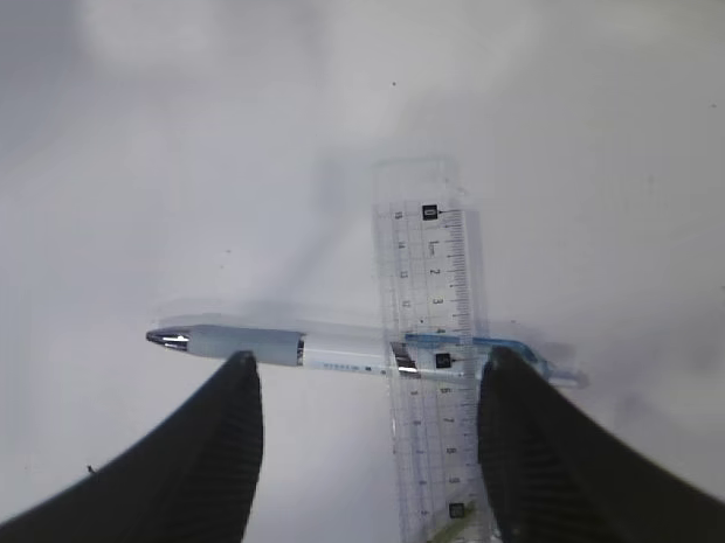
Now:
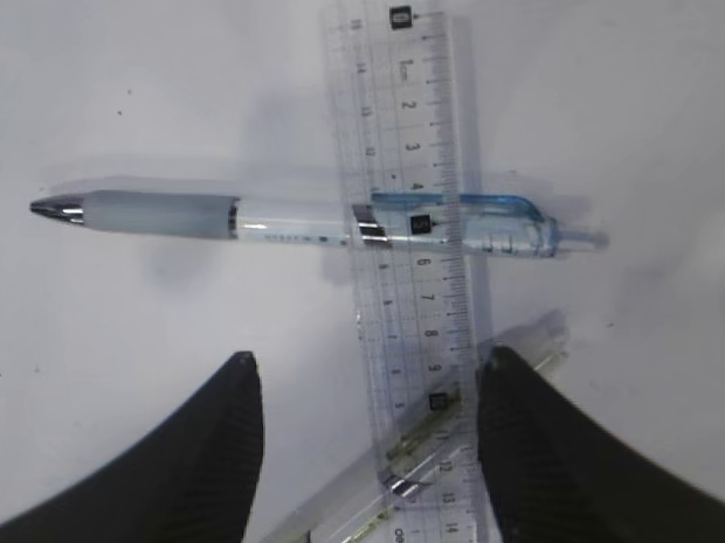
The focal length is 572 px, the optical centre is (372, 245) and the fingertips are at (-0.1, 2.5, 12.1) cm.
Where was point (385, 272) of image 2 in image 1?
[415, 398]
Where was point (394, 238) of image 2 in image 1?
[423, 370]
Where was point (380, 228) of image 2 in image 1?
[412, 362]
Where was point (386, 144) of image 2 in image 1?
[418, 298]
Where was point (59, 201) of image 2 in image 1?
[168, 332]
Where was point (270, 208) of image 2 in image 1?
[328, 342]
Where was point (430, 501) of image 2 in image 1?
out of view
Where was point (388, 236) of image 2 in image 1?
[418, 368]
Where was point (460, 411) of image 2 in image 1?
[475, 520]
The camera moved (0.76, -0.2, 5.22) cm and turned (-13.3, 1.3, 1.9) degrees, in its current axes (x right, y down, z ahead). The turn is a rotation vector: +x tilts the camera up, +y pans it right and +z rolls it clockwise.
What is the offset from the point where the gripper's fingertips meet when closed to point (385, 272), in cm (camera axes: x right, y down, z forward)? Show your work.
In image 1: (415, 398)
Lens distortion: small
With the camera's turn undone = (415, 398) rotated by (13.3, -1.3, -1.9) degrees = (403, 260)
Parallax in x = 403 − 385 = 18 px
Pixels from centre = 403 − 372 = 31 px
Depth = (focal length × move right − pixels from centre × move ahead) / parallax = (572 × 0.76 − 31 × 5.22) / 18 = (434.72 − 161.82) / 18 = 272.9 / 18 = 15.2 cm
Right of the camera = (x − centre x) × depth / focal length = (385 − 372) × 15.2 / 572 = 0.3 cm
Down from the camera = (y − centre y) × depth / focal length = (272 − 245) × 15.2 / 572 = 0.7 cm
Offset = (right, down, depth) − fingertips = (0.3, 0.7, 15.2) − (-0.1, 2.5, 12.1) = (0.4, -1.8, 3.1) cm
Would the fingertips close on that exact spot? no
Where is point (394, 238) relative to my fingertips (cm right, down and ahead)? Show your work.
In image 1: (423, 370)
Lens distortion: small, but the parallax is too slight for a reliable depth
Depth by eye ≈ 15.1 cm
Right of the camera = (x − centre x) × depth / focal length = (394 − 372) × 15.1 / 572 = 0.6 cm
Down from the camera = (y − centre y) × depth / focal length = (238 − 245) × 15.1 / 572 = -0.2 cm
Offset = (right, down, depth) − fingertips = (0.6, -0.2, 15.1) − (-0.1, 2.5, 12.1) = (0.7, -2.7, 3.0) cm
Would the fingertips close on that exact spot? no
